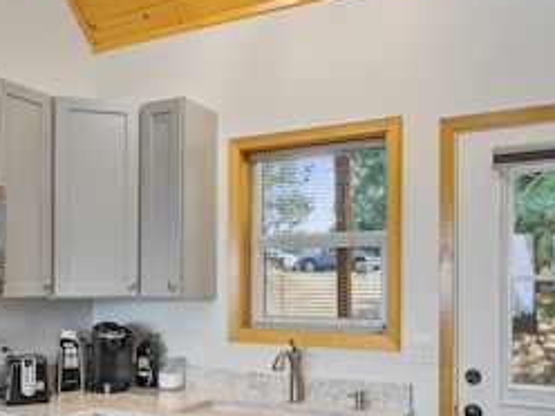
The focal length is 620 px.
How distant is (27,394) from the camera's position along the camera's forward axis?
2504 millimetres

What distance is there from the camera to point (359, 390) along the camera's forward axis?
102 inches

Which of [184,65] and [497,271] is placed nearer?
[497,271]

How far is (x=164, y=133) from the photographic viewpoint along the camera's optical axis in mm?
2900

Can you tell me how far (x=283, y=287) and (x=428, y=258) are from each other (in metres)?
0.75

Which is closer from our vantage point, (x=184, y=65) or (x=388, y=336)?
(x=388, y=336)

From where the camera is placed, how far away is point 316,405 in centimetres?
261

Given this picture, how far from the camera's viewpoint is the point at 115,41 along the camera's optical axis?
3.42 metres

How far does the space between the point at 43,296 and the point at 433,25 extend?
2007mm

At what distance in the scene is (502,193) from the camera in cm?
249

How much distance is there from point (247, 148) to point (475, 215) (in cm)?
111

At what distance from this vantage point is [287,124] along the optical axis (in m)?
2.93

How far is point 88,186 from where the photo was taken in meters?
2.83

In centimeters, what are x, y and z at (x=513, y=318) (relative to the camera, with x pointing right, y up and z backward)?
(91, -44, -243)

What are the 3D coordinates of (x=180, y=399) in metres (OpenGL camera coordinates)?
(-0.45, -0.88, -2.73)

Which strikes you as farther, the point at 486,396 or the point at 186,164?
the point at 186,164

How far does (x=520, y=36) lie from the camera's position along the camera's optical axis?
2.52 m

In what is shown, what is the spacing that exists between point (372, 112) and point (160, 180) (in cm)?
100

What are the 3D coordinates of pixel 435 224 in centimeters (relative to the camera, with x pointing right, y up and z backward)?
(63, -8, -258)

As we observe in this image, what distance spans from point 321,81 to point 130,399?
5.46ft

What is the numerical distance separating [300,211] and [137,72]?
3.89 ft
